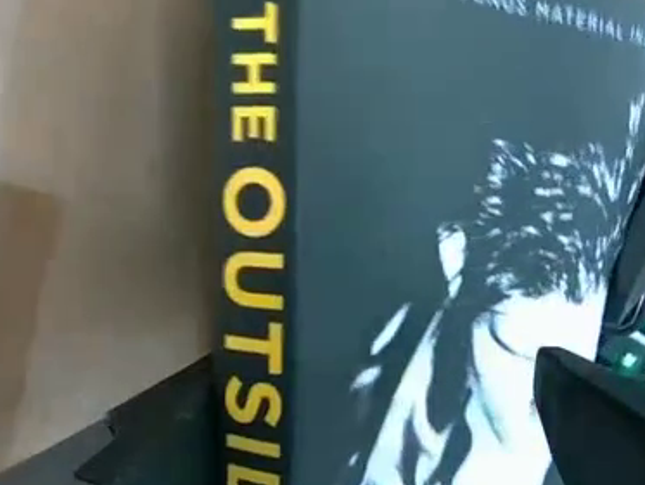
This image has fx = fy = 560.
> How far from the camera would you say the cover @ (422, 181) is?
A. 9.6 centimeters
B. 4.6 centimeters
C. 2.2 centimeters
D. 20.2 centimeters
A
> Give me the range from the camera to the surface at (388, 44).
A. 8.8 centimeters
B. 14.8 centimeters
A
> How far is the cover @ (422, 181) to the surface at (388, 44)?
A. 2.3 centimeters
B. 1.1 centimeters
A
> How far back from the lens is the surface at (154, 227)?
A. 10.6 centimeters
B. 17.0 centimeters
B
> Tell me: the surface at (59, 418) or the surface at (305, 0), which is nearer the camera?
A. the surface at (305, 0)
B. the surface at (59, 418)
A
